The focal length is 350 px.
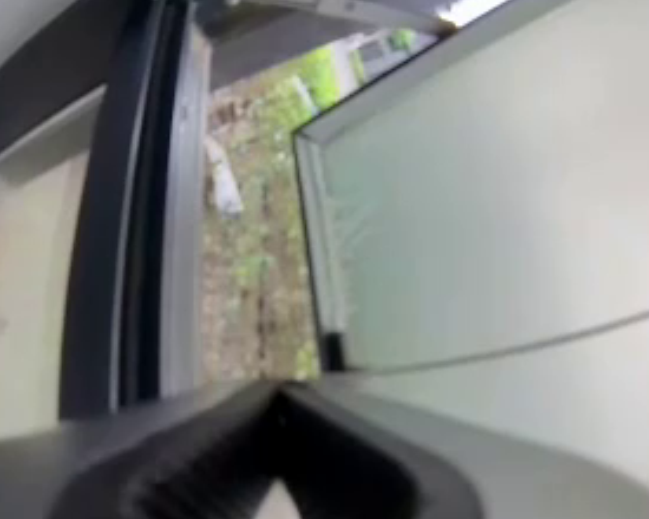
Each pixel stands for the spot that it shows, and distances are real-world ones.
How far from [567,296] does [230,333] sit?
155.1cm

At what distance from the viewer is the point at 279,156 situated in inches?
81.03

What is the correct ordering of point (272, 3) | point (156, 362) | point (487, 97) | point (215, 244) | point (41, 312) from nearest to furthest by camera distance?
point (156, 362)
point (272, 3)
point (487, 97)
point (41, 312)
point (215, 244)

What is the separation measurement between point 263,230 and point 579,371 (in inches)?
67.69

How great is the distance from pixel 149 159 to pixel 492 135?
0.403 metres

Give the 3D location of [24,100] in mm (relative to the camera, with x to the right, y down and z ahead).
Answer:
(-500, -257, 431)

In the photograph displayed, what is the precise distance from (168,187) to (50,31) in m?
0.378

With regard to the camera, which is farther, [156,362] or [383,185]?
[383,185]

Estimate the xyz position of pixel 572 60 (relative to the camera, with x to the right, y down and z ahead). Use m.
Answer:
(0.320, -0.236, 0.363)

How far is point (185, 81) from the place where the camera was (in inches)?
11.11

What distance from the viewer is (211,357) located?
1.614 m

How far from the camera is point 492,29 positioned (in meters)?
0.408

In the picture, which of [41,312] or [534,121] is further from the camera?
[41,312]

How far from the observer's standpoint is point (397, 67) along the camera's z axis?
467mm

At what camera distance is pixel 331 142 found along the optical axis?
0.582 meters

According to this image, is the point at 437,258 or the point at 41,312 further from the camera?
the point at 41,312

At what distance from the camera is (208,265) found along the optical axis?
1.737 meters

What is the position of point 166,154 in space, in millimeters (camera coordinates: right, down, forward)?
(-123, -81, 250)

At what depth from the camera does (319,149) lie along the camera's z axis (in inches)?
23.16

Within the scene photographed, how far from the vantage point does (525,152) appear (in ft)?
1.296

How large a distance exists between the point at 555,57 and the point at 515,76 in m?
0.058

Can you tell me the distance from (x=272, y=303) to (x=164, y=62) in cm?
158.6

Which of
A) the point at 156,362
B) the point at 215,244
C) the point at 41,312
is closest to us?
the point at 156,362
